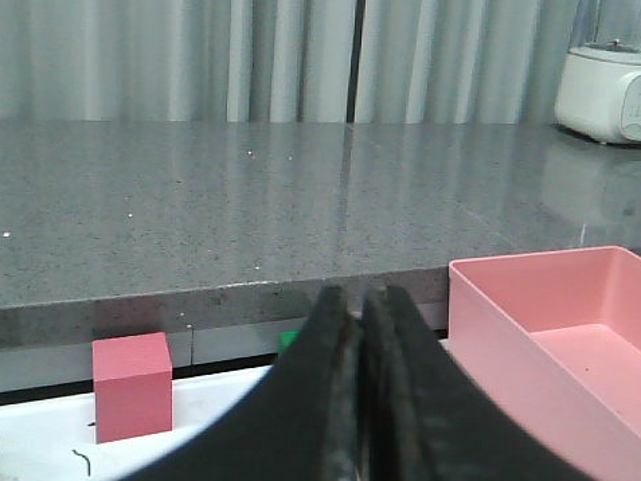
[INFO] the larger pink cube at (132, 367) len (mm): 80
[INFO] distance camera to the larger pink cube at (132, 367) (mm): 537
